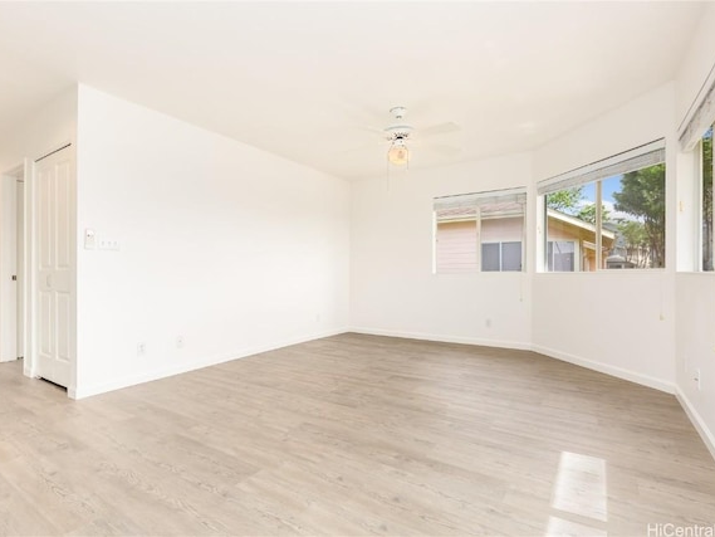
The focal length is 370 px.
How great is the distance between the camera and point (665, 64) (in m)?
2.97

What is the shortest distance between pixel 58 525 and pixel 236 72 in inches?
120

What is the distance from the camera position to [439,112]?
3.73 m

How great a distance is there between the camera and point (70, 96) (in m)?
3.17

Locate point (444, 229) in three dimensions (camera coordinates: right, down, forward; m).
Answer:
(1.38, -0.62, 5.95)

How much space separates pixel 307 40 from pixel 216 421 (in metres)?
2.76

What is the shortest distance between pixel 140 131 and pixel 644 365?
5.29 m

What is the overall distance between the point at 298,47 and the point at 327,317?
14.3 feet

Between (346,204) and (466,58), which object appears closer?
(466,58)

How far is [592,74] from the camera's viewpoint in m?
3.09

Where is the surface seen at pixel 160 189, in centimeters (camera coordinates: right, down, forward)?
(-203, -81, 373)

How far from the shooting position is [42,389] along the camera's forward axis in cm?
329

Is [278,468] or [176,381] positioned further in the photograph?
[176,381]

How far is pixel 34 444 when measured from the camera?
2253mm

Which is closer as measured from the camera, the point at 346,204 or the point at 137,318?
the point at 137,318

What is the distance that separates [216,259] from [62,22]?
251 centimetres

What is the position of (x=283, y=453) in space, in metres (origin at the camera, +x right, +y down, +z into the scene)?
(-0.44, 1.10, 2.18)

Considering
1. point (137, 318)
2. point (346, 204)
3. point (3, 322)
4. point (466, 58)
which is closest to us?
point (466, 58)

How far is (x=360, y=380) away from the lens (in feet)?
12.1

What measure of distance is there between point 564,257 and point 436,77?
2934mm

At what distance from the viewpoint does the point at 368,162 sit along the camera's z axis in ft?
18.1

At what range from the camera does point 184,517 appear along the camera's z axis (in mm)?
1604

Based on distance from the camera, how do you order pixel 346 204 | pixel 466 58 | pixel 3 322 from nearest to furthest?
pixel 466 58
pixel 3 322
pixel 346 204
